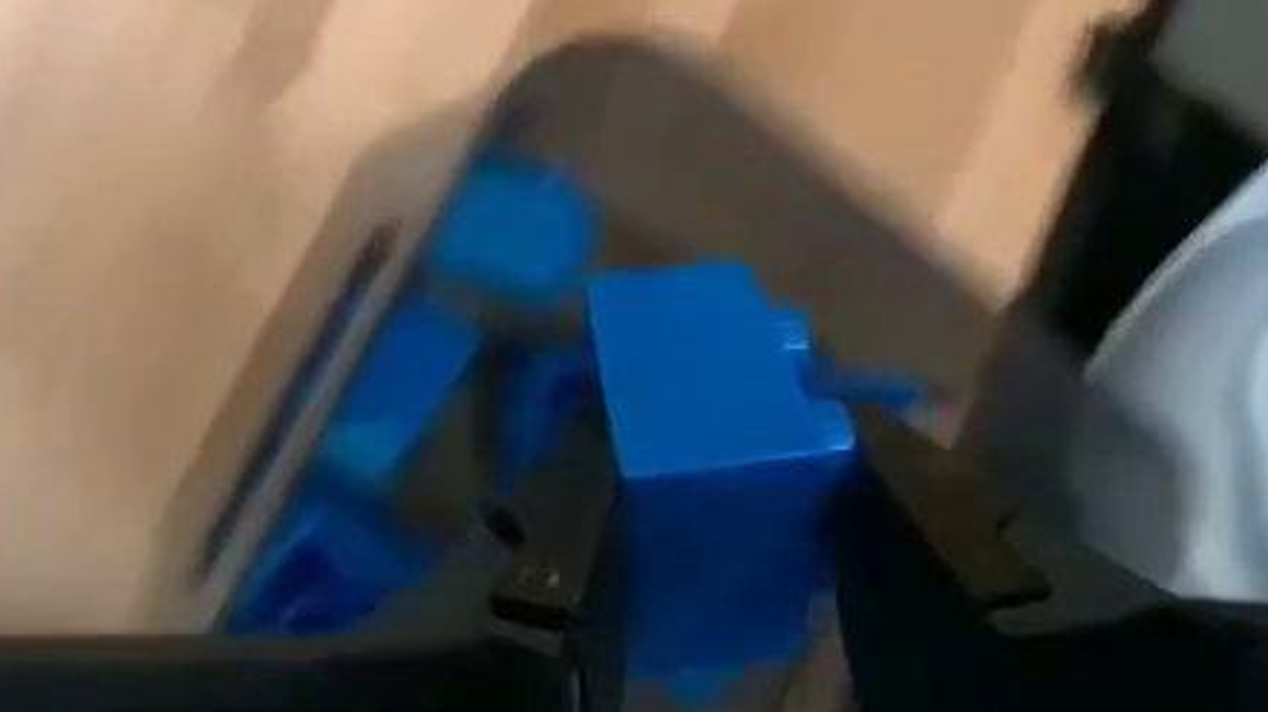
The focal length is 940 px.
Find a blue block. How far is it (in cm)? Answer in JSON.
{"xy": [736, 448], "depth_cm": 8.5}
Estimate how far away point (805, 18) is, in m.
0.24
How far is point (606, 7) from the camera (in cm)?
21.5
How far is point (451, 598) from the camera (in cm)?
6.1
